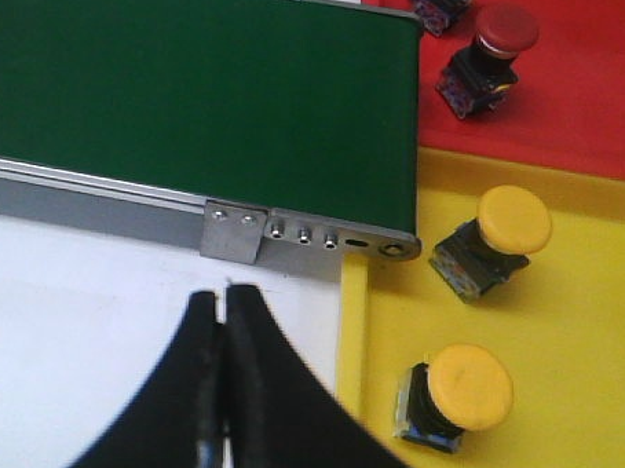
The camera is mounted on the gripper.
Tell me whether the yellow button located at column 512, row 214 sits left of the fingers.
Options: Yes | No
No

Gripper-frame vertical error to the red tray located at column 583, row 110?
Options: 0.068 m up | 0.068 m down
0.068 m down

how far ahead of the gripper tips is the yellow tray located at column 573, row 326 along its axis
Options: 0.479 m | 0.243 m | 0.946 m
0.243 m

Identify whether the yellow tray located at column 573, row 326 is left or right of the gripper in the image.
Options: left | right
right

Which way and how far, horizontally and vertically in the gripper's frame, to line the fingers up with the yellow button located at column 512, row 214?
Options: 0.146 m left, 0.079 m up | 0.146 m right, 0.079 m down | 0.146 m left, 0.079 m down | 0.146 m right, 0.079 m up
0.146 m right, 0.079 m down

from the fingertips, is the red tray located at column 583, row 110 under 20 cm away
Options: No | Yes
No

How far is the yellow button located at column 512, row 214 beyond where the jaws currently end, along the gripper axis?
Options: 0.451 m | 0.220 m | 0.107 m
0.220 m

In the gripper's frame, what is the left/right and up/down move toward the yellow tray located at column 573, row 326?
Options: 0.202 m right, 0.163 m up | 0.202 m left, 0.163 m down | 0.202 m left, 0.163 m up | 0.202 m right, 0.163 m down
0.202 m right, 0.163 m down

